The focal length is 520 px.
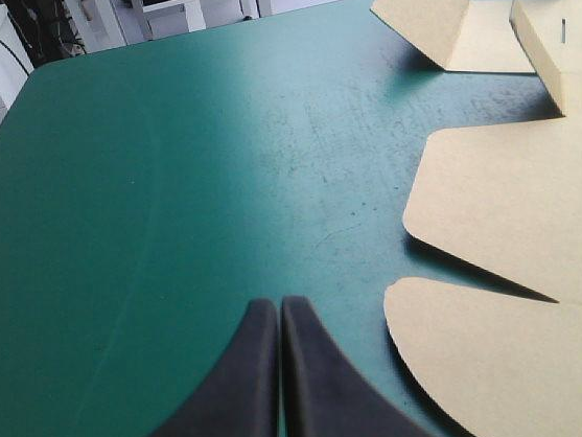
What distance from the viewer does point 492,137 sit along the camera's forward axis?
43.8 centimetres

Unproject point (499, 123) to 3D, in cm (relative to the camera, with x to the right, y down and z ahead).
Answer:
(18.0, -8.2, 45.4)

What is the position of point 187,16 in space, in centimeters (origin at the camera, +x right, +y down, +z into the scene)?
(-57.5, -112.7, 283.1)

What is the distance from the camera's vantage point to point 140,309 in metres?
0.356

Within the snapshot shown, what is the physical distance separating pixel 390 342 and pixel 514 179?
173 millimetres

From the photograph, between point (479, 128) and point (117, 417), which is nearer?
point (117, 417)

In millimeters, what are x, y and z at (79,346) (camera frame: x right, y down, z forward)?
(-139, 84, 341)

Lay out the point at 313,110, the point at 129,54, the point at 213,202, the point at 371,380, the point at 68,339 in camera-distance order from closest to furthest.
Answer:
the point at 371,380 < the point at 68,339 < the point at 213,202 < the point at 313,110 < the point at 129,54

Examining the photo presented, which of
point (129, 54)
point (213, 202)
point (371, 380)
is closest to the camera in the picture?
point (371, 380)

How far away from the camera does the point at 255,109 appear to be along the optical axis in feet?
1.764

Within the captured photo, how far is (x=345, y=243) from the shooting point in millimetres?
375

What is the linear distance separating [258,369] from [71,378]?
0.282 m

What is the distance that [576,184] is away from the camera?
0.382m

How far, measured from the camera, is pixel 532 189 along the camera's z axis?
1.263 feet

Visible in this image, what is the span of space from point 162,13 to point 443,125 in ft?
10.124

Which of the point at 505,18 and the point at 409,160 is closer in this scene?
the point at 409,160

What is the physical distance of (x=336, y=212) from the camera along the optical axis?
40.0 centimetres

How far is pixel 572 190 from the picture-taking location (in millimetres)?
378

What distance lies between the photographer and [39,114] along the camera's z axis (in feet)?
1.990

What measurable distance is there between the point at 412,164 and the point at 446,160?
0.027 m

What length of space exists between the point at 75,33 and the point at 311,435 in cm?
266.5

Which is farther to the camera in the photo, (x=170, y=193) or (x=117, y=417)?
(x=170, y=193)

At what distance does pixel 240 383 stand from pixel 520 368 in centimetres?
24.7
